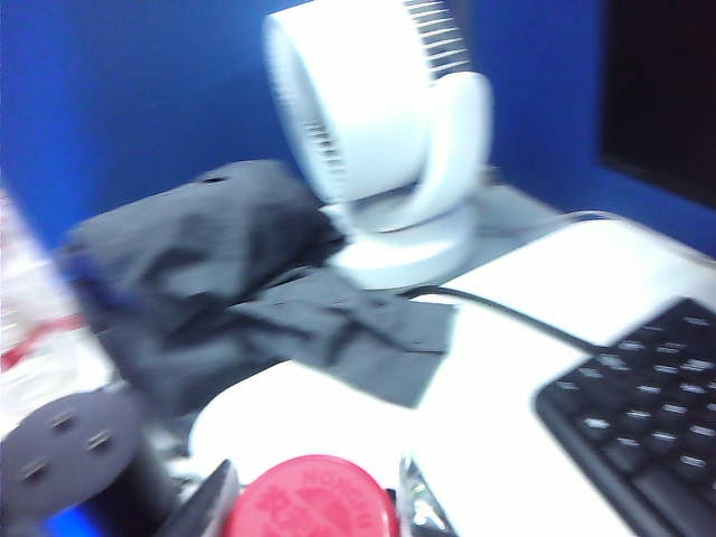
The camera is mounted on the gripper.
(1) Is the surface at <436, 348> less than 70 cm from the camera?
Solution: yes
(2) Give me the range from the camera to the surface at <538, 342>. I need it in cm.
Solution: 41.8 cm
(3) Need depth of the surface at <163, 405> from the camera. I need it in cm.
Solution: 45.7 cm
(4) Guess how far the surface at <363, 239> is from the lens. I need it in cm.
Solution: 58.9 cm
(5) camera to the surface at <125, 339> distance pls
I need it in cm.
Solution: 45.4 cm
(6) What's the as-the-crow-flies distance from the surface at <538, 342> to the surface at <431, 53>, in cm?
Solution: 27.2 cm
(7) What's the camera's distance to the surface at <187, 327>, in cm?
Solution: 44.6 cm
